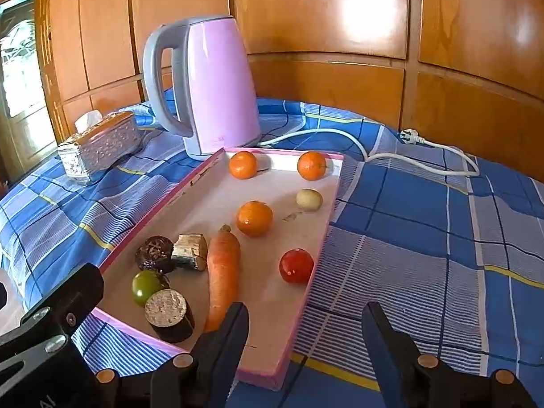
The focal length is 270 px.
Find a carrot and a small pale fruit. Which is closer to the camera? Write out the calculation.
Carrot: at (222, 275), depth ~ 20.8 cm
Small pale fruit: at (309, 199), depth ~ 29.8 cm
Compare the depths: 20.8 < 29.8
Closer to the camera: carrot
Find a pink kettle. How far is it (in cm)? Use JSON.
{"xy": [216, 88], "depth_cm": 36.2}
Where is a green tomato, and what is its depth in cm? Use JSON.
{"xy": [146, 286], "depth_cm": 19.0}
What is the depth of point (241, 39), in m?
0.36
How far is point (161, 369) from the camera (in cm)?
6.8
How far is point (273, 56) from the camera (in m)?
0.50
